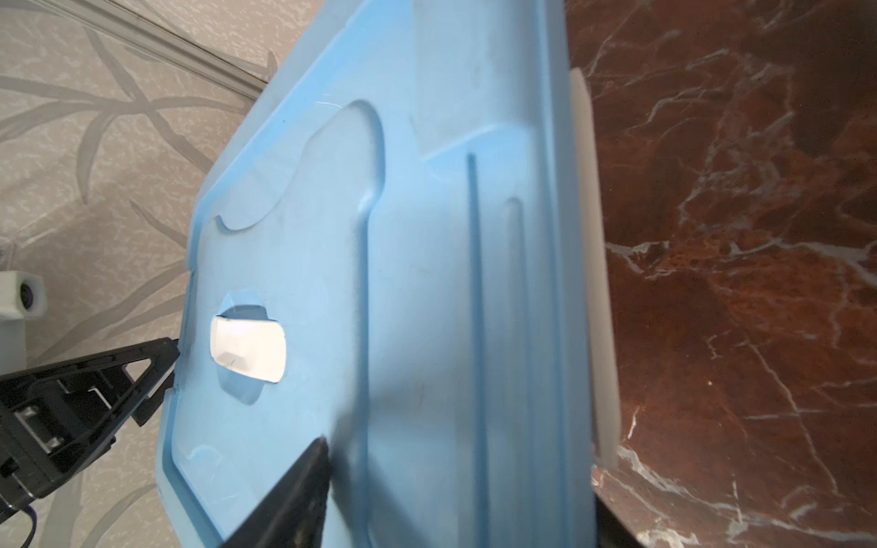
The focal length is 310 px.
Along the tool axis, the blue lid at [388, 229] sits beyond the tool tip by 2.3 centimeters.
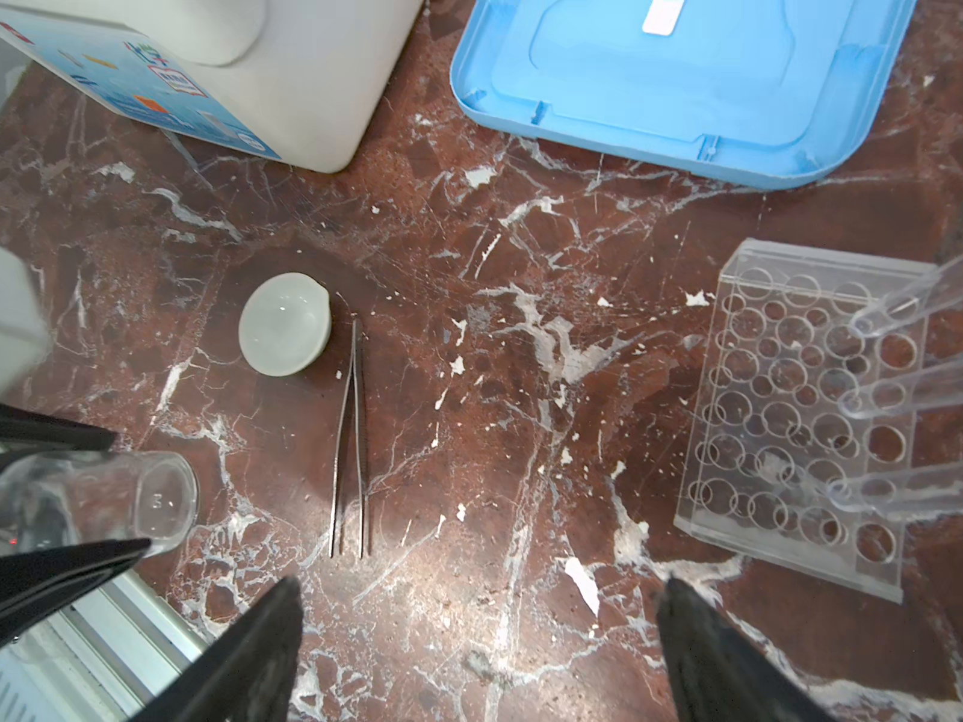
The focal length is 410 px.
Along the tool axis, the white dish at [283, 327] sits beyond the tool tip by 19.5 centimeters.
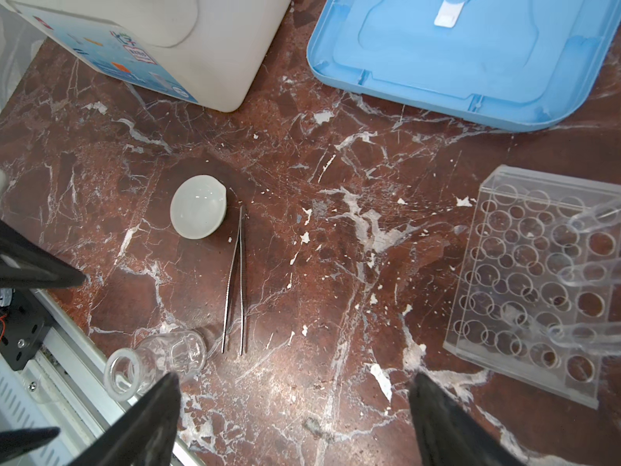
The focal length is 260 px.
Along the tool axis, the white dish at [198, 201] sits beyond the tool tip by 21.0 centimeters.
